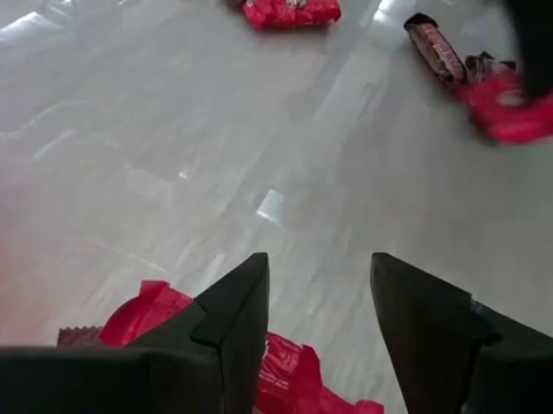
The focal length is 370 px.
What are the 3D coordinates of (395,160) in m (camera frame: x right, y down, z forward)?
(0.082, -0.032, 0.255)

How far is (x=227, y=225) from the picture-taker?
20.1 cm

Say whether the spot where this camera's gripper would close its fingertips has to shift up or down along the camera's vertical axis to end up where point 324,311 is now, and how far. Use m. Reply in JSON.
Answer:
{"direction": "down", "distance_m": 0.032}

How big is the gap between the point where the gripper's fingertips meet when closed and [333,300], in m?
0.09

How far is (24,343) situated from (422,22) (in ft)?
1.21

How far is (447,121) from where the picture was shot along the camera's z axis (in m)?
0.29

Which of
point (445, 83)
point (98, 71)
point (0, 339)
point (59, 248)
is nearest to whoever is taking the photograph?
point (0, 339)

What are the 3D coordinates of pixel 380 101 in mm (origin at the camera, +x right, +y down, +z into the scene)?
(81, -81, 287)

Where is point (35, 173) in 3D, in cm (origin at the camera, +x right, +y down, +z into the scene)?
(-12.5, -1.8, 19.5)

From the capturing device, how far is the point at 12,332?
0.506 ft

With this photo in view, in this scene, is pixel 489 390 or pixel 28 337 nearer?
pixel 489 390

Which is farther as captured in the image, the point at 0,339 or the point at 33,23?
the point at 33,23

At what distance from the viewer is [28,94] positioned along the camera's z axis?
0.728ft

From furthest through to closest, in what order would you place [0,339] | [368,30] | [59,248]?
[368,30], [59,248], [0,339]

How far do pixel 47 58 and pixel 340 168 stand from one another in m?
0.20

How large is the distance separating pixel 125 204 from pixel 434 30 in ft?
0.98

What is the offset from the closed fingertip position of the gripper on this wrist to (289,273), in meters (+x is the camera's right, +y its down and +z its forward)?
(-0.006, 0.014, 0.084)

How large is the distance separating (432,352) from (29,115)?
0.24 m

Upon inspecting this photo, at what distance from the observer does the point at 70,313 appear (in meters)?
0.16

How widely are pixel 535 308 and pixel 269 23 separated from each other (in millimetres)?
271

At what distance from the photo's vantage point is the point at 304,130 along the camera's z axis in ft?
0.83

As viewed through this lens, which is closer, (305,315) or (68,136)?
(305,315)

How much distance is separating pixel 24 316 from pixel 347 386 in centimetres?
14.3

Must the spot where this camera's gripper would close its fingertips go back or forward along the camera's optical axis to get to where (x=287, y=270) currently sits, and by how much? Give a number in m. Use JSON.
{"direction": "forward", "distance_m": 0.085}

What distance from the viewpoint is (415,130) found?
0.907ft

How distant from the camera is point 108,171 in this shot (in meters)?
0.20

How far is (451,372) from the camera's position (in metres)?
0.06
